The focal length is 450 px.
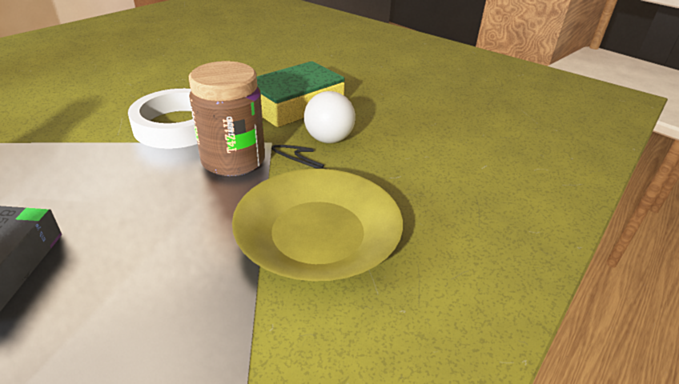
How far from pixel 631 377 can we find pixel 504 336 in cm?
99.2

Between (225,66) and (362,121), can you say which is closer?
(225,66)

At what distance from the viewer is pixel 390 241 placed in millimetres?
365

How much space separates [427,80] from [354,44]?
174 mm

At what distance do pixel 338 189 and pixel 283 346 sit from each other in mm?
166

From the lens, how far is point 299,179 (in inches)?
16.90

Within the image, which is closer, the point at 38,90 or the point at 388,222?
the point at 388,222

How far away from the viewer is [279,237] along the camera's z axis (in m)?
0.383

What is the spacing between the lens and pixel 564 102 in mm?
624

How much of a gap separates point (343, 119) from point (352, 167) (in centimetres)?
5.2

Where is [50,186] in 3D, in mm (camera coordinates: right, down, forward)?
(-275, -5, 432)

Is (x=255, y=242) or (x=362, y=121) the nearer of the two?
(x=255, y=242)

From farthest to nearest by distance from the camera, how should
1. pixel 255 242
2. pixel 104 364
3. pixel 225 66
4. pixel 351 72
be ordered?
1. pixel 351 72
2. pixel 225 66
3. pixel 255 242
4. pixel 104 364

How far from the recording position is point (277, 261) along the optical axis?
35.0 centimetres

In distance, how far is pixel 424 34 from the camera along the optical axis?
32.54 inches

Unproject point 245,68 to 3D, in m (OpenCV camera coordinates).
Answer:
(-0.089, -0.117, 0.429)

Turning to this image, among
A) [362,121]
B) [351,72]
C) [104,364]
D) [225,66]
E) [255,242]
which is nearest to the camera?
[104,364]

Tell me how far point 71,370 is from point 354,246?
0.699 feet

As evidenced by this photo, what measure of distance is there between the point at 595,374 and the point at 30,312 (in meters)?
1.157

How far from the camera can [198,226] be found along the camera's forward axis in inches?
15.57

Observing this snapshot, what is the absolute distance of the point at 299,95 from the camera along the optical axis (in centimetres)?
53.5

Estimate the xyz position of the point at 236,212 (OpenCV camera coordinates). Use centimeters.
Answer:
(-8.7, 1.7, 38.2)

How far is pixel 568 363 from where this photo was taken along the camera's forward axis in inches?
42.71
